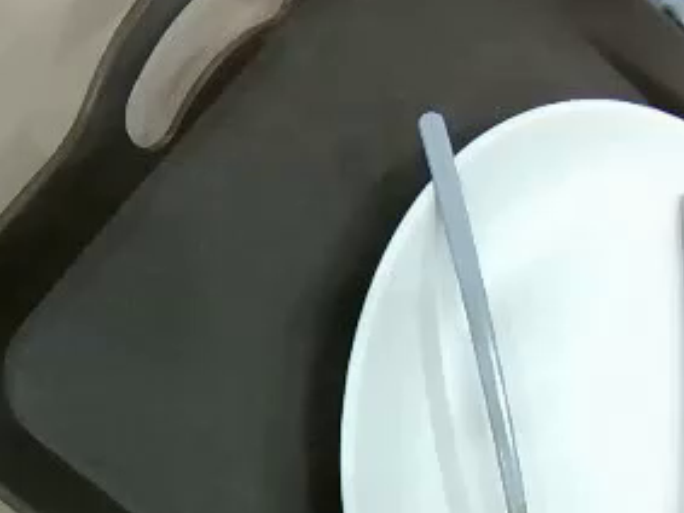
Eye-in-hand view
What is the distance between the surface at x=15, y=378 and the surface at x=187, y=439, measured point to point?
approx. 5.1 centimeters
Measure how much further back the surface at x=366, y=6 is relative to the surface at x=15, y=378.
approx. 7.5 centimeters
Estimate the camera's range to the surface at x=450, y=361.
approx. 25.8 centimeters
